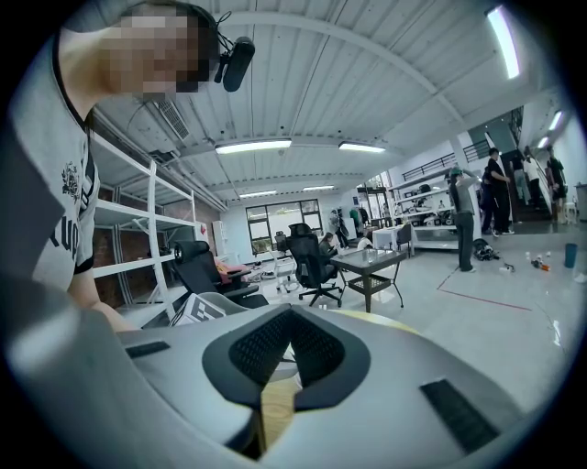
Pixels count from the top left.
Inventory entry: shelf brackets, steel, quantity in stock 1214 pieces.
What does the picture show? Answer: A fisheye view of a bright workshop-like room with shelves, office chairs, a table and several people, with a gripper in the foreground and a person with a blurred face close by on the left.
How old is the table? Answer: Can't tell from the photo.
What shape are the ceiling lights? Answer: They are long, straight strips.
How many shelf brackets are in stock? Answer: There are 1214 pieces in stock.
Report the depth value at the black office chair @ 307,260. Report lengths in cm. A rough figure will do. Number only. Answer: 159
